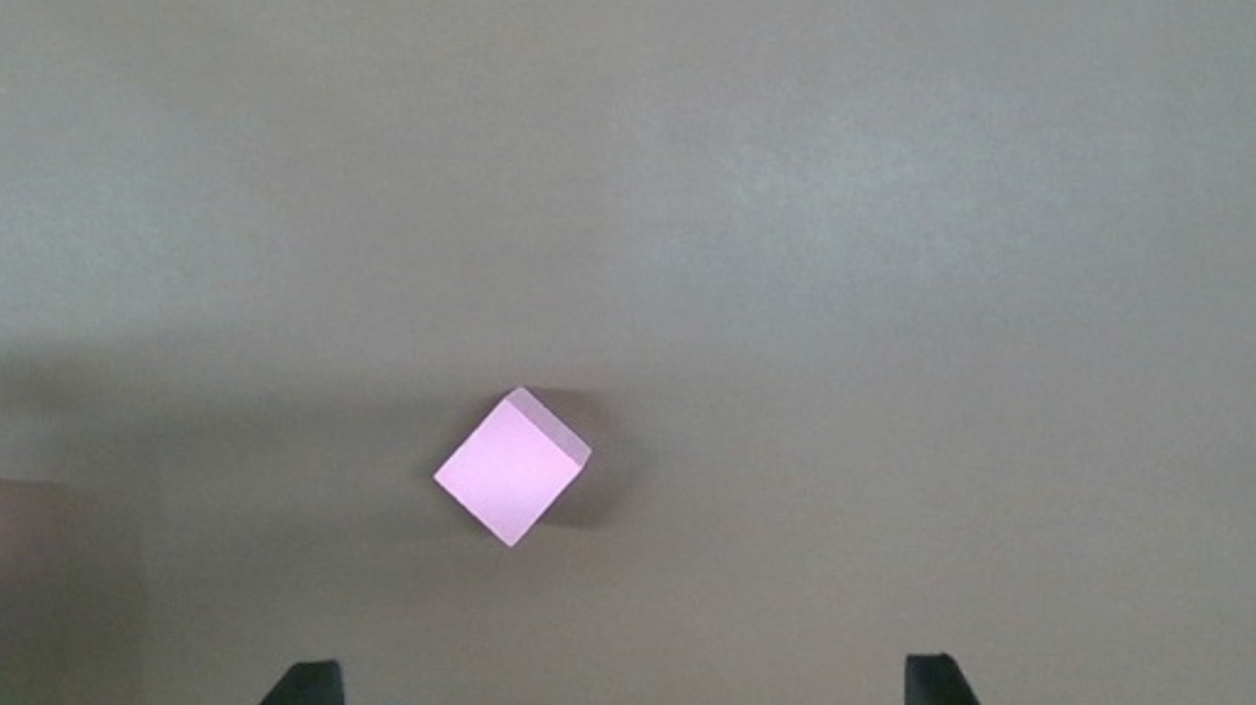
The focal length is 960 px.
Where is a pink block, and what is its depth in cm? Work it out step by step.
Location: (524, 455)
Edge pixels: (477, 431), (553, 501)
Size in the image = √((553 − 477)² + (501 − 431)²) = 103 px
Real size ≈ 5.7 cm
Depth = focal length × real size / size in the image = 960 × 5.7 / 103 = 53.1 cm
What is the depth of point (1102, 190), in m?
0.57
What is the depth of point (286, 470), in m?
0.59
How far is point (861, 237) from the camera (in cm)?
57.8
